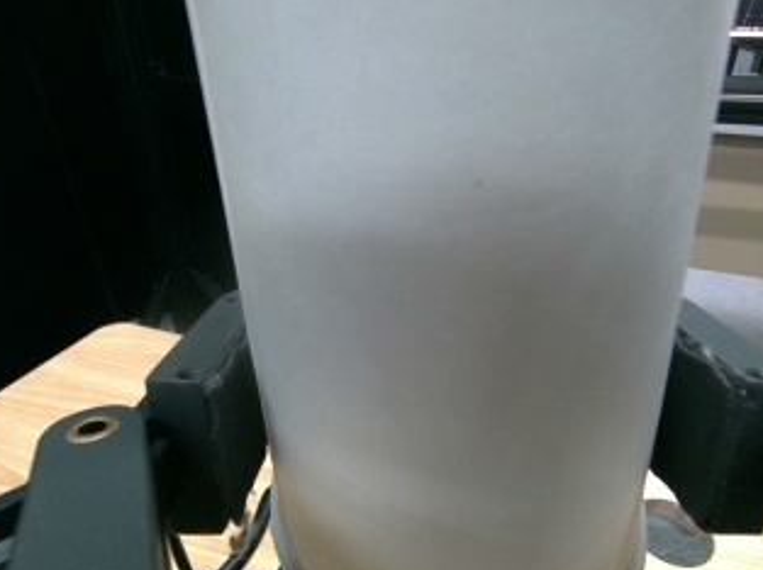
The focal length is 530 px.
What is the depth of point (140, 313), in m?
1.431
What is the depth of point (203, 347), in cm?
7.8
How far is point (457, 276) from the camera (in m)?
0.051
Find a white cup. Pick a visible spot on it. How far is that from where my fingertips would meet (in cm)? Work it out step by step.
Where the fingertips would meet: at (444, 329), depth ≈ 11.2 cm
White cup: at (461, 291), depth ≈ 5.1 cm
Forward = object depth - fingertip depth = 5.1 - 11.2 = -6.1 cm
Right of the fingertips ≈ -0.3 cm
Down from the fingertips ≈ -0.8 cm
Distance = sqrt(forward^2 + right^2 + down^2) = sqrt((-6.1)^2 + (-0.3)^2 + (-0.8)^2) = 6.2 cm
